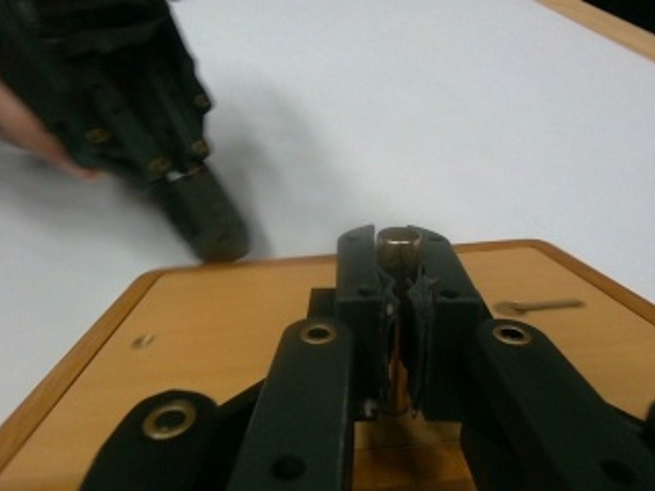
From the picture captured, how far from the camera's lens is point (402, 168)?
9.97 inches

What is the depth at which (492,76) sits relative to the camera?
0.321 meters

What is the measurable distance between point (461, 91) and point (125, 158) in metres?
0.233

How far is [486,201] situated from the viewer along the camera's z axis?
23.5 cm

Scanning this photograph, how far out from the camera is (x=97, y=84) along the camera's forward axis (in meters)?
0.159

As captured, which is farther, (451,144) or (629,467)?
(451,144)

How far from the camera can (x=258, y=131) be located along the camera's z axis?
279 millimetres

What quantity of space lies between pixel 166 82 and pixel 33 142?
0.057m

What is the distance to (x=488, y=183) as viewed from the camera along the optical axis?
244 millimetres

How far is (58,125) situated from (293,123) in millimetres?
146

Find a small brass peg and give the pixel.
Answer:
[400, 242]

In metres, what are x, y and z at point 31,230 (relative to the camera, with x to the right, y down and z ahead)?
(-0.147, -0.008, 0.225)

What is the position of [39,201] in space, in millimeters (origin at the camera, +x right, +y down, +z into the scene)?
(-152, -23, 239)

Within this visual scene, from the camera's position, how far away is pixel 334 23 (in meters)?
0.382

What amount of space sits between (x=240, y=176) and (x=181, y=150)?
0.239ft

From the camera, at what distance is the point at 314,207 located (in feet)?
0.766

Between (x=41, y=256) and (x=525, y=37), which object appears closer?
(x=41, y=256)
